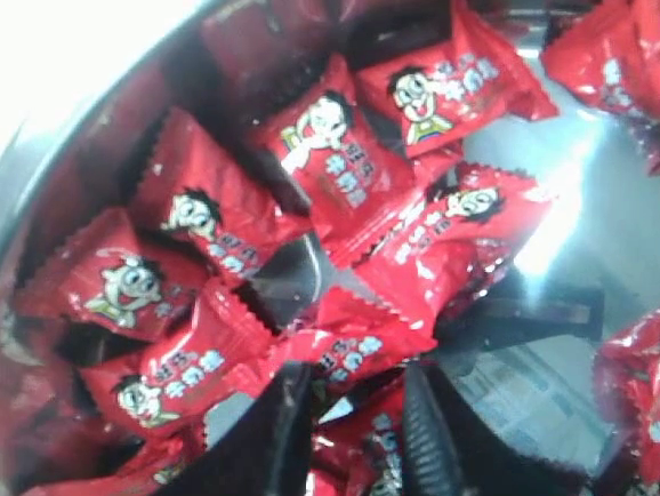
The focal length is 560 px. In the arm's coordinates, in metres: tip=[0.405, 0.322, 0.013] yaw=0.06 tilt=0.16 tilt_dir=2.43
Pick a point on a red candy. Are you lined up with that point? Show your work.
Red candy: at (448, 88)
Spot straight below the gripper: (361, 398)
Offset right in the picture ≈ 0.015 m
Offset up in the picture ≈ 0.065 m
Picture right, in the arm's axes = (cos(yaw), sin(yaw)) = (cos(0.06), sin(0.06)) = (0.998, 0.060)
Picture up, in the arm's axes = (-sin(yaw), cos(yaw)) = (-0.060, 0.998)
Move = offset right × picture right + offset up × picture up = 0.015 × (0.998, 0.060) + 0.065 × (-0.060, 0.998) = (0.011, 0.066) m
Target = tip + move = (0.405, 0.322) + (0.011, 0.066) = (0.416, 0.388) m
Length of the move = √(0.011² + 0.066²) = 0.067 m
Lined up (within 0.02 m)? 0.067 ≥ 0.02, so no
